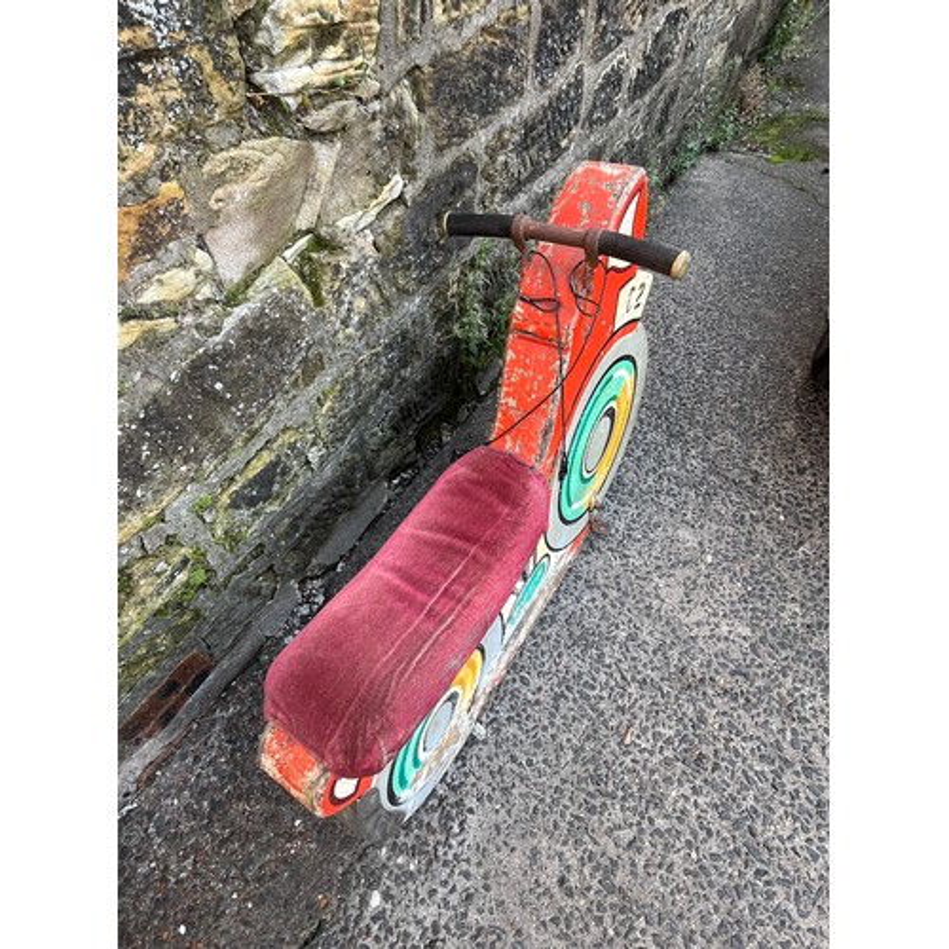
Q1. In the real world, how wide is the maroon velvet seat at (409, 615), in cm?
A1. 19

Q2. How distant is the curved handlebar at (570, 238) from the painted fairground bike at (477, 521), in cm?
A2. 45

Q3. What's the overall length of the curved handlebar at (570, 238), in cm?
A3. 37

